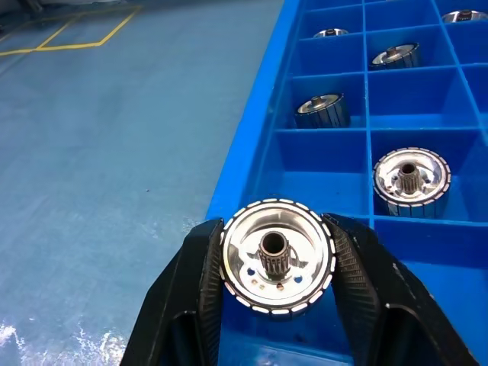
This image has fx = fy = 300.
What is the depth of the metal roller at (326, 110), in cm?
18.8
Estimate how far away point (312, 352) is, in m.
0.09
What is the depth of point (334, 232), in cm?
9.3
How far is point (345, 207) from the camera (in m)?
0.18
